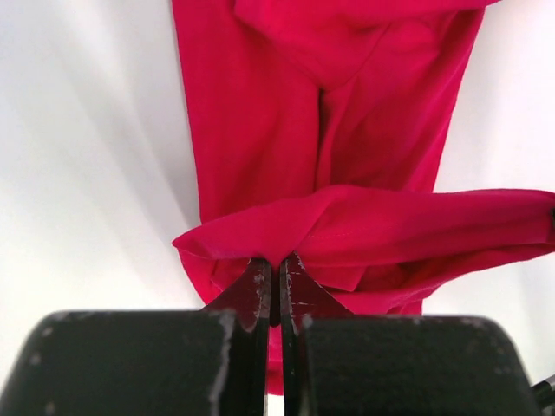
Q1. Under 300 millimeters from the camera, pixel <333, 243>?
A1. Yes

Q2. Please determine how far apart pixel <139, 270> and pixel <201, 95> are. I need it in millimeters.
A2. ~119 millimeters

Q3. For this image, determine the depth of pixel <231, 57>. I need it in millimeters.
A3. ~193 millimeters

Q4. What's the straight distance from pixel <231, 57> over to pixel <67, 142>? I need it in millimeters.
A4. ~107 millimeters

